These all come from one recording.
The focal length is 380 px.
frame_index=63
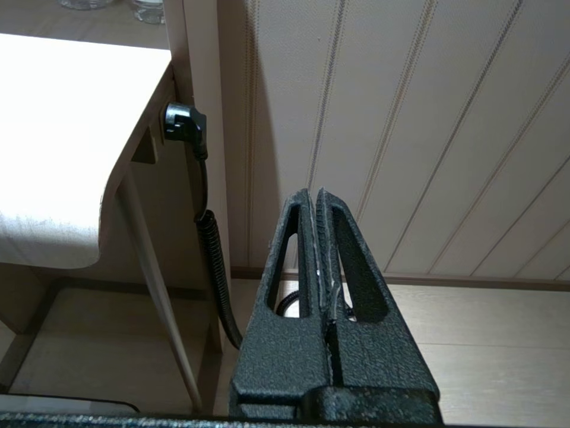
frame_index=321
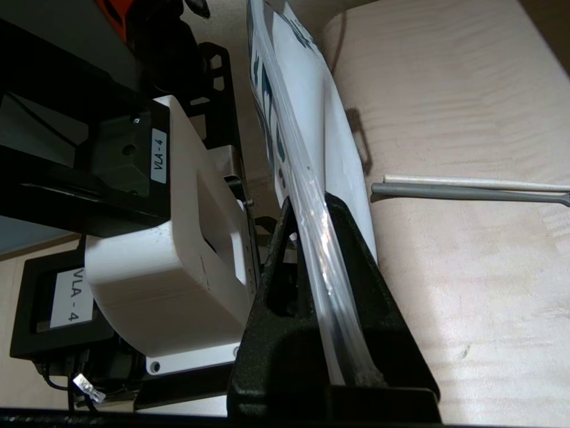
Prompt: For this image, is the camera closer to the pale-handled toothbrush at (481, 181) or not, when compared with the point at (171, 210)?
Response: No.

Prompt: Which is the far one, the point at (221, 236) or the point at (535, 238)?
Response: The point at (221, 236).

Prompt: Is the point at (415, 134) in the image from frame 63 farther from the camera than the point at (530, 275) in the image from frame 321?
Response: Yes.

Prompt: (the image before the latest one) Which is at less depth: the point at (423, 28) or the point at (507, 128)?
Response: The point at (423, 28).

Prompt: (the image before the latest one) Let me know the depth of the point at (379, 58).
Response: 23.8in.

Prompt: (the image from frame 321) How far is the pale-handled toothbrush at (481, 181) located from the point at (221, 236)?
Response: 10.1in.

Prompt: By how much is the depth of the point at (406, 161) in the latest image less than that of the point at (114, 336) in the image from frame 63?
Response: 25.3in.

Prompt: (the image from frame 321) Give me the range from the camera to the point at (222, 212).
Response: 14.9in.

